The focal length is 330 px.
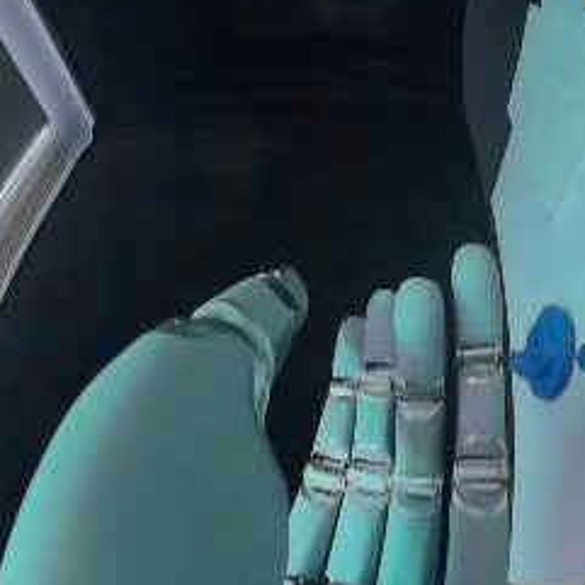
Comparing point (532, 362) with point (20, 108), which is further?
point (20, 108)

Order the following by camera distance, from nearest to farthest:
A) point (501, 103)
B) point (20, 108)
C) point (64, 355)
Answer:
point (501, 103), point (64, 355), point (20, 108)

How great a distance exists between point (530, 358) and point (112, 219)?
122.6cm

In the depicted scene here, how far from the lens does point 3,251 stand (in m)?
1.215

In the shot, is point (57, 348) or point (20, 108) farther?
point (20, 108)

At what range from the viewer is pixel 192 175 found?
1.039 meters

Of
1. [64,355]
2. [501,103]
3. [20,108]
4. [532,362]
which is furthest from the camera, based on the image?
[20,108]

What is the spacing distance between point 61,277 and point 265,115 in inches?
34.09

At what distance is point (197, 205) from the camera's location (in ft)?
3.190

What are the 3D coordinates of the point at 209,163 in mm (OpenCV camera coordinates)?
(-255, -339, 1036)

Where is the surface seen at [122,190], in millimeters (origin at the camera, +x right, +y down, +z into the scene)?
(-623, -335, 1147)

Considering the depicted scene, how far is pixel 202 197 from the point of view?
3.210 ft

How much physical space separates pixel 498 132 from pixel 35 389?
1.301m

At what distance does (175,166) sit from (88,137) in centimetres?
83.5

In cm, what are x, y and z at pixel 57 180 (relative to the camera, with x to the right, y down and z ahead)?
(-115.1, -52.0, 140.7)

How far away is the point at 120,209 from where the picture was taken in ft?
3.605

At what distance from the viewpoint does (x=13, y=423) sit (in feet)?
2.851

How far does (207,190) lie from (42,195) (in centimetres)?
104.0

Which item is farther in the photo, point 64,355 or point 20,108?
point 20,108

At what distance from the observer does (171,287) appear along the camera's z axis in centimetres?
86.3

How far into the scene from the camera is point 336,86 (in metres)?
1.027

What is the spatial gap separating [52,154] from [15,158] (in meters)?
0.192

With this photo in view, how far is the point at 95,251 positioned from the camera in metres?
1.052
